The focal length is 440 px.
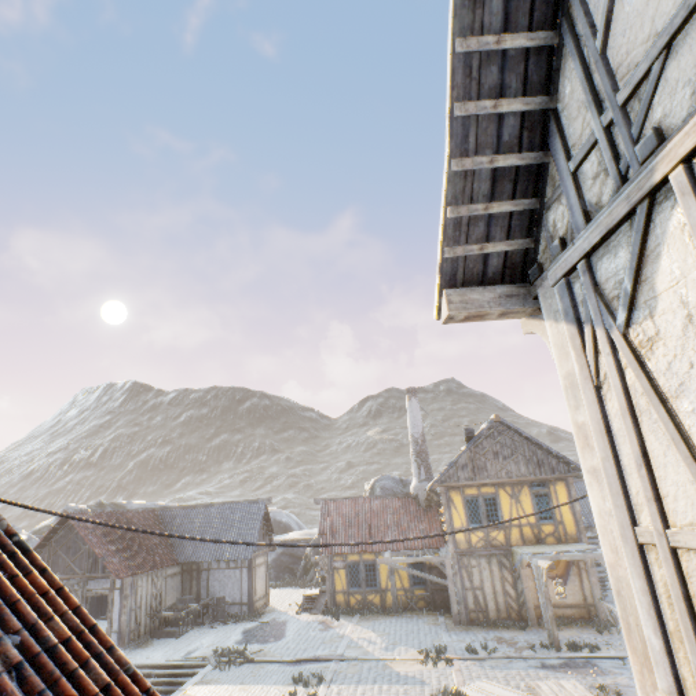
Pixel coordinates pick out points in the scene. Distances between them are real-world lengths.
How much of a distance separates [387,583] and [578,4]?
24.6 m

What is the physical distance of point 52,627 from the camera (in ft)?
9.82

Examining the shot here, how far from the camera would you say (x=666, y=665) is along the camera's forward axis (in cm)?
268

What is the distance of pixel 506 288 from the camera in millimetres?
4241

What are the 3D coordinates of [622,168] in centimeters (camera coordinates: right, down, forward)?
(175, -114, 304)

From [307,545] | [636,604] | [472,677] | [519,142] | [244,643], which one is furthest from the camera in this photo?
[244,643]

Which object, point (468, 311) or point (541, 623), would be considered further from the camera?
point (541, 623)

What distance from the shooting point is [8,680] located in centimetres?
232

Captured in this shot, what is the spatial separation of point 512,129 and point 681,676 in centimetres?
391

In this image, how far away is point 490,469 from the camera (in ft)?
69.2

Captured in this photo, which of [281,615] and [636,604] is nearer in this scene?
[636,604]

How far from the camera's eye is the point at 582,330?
132 inches

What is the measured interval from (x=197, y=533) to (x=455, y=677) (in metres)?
16.7

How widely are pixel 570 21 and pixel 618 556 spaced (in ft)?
12.7

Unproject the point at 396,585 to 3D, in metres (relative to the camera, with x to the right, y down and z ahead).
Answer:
(2.46, 12.49, 22.86)

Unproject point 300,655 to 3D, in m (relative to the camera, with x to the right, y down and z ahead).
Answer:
(-1.88, 11.86, 16.38)

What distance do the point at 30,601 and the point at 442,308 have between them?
4.17m

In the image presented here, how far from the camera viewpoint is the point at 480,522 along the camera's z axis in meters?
20.6

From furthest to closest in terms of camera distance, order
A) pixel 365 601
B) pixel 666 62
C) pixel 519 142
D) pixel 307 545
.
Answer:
1. pixel 365 601
2. pixel 307 545
3. pixel 519 142
4. pixel 666 62

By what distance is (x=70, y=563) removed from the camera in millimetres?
19401

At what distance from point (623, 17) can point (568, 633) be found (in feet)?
68.8

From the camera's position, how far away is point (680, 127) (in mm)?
2550
